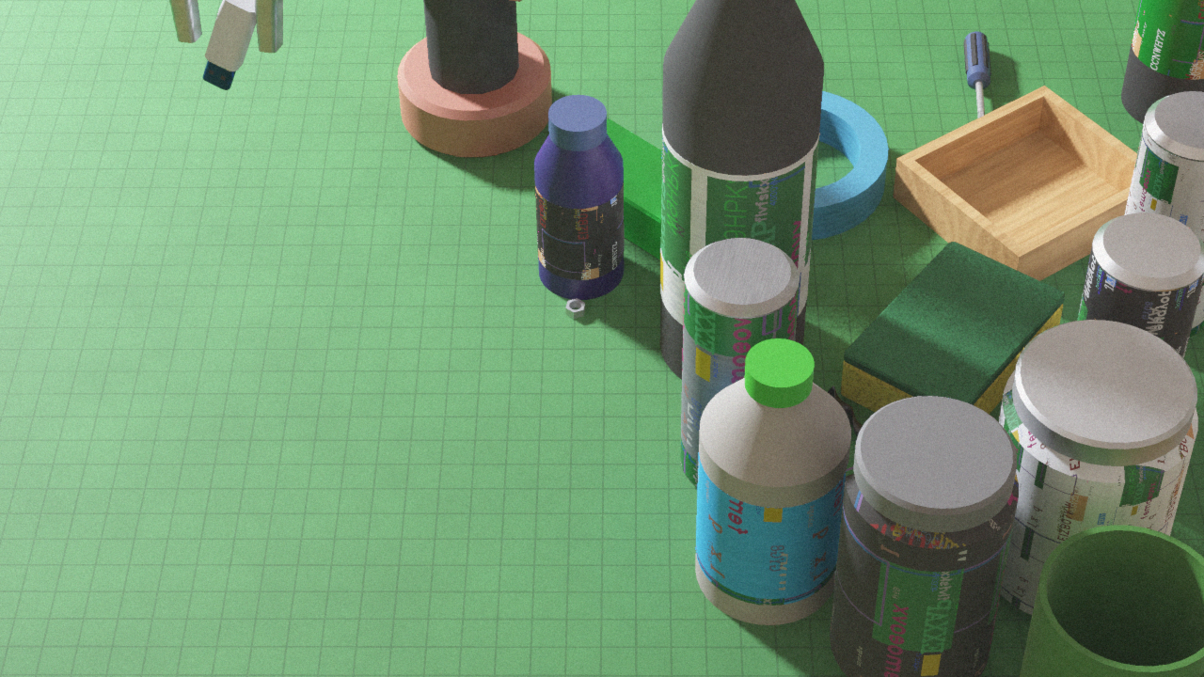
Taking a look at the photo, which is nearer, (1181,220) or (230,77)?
(230,77)

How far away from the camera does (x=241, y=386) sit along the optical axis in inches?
45.52

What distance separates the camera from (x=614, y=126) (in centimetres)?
125.7

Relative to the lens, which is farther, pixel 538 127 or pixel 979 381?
pixel 538 127

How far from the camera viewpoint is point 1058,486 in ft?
3.190

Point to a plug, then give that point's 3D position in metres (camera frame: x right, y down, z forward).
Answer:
[229, 41], at (-0.154, -0.122, 0.910)

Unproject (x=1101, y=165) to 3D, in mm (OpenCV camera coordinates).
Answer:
(284, -98, 1257)

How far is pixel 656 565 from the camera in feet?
3.505

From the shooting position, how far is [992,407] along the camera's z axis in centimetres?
113.4

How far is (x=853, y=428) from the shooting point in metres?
1.124

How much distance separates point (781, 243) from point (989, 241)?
0.168m

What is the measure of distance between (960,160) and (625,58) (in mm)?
220

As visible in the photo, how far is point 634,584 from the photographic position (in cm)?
106.0

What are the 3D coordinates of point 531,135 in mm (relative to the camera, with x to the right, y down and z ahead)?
(-41, -118, 1288)

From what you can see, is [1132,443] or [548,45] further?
[548,45]

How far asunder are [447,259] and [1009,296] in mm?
307

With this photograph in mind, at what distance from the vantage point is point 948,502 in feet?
3.002

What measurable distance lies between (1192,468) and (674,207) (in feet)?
0.958
